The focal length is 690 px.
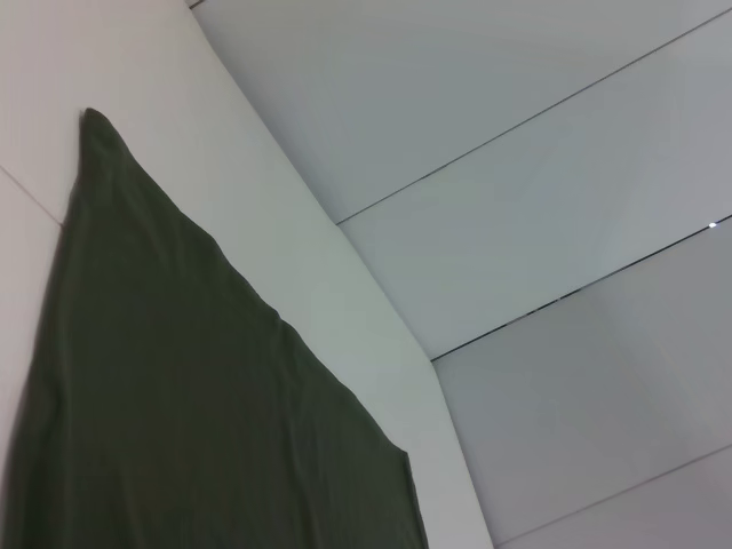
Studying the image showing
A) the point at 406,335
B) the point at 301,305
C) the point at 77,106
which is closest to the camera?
the point at 77,106

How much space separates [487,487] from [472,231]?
415mm

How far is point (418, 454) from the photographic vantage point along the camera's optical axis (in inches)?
34.98

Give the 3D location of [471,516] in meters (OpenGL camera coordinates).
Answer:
(0.163, -0.343, -1.014)

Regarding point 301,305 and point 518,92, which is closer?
point 301,305

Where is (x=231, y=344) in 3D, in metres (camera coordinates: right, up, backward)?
(-0.092, -0.048, -0.506)

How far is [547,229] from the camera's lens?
117.7 cm

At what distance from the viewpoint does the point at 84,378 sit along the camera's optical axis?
32.9 cm

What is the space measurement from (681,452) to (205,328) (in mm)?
805

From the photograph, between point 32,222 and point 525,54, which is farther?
point 525,54

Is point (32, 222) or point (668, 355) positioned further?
point (668, 355)

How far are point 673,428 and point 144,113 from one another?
2.833ft

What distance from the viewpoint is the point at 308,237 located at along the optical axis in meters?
0.89

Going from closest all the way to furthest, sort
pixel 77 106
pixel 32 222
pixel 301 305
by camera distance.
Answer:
pixel 32 222 < pixel 77 106 < pixel 301 305

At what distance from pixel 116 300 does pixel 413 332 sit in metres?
0.92

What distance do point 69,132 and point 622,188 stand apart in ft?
3.08

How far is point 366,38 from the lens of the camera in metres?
0.94

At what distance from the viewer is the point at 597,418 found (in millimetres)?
1104

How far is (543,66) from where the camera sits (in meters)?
1.00

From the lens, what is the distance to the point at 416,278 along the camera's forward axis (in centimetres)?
120.3

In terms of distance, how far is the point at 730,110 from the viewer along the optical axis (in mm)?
1088

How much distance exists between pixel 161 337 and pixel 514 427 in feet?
2.84

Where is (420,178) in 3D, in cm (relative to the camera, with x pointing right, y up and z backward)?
(9.6, 15.6, -108.6)
